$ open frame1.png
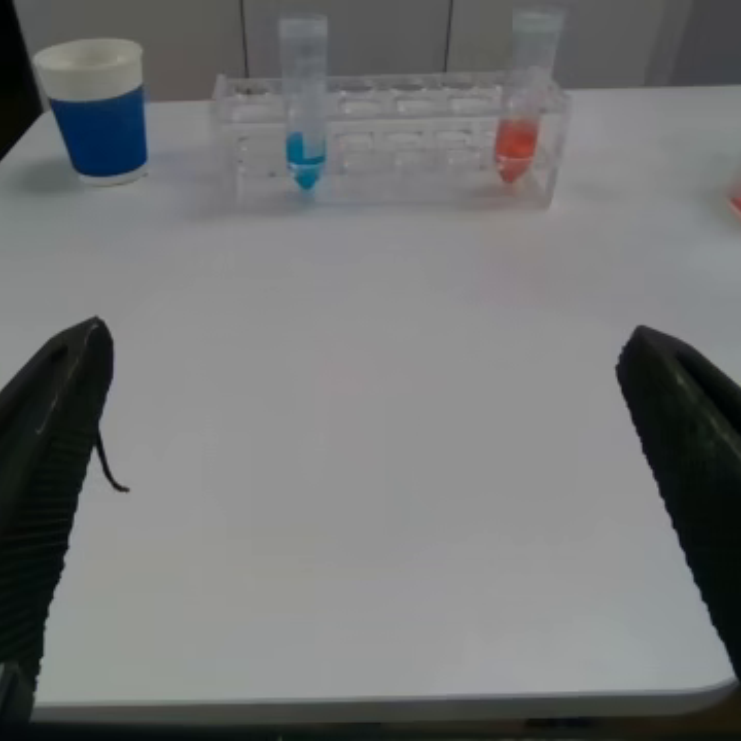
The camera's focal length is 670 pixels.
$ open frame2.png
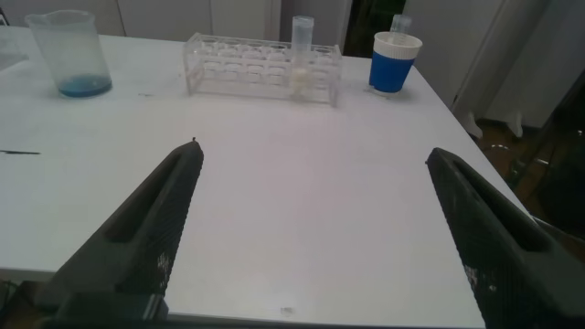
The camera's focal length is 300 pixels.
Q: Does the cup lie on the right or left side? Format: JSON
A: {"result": "right"}
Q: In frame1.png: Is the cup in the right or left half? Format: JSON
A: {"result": "left"}
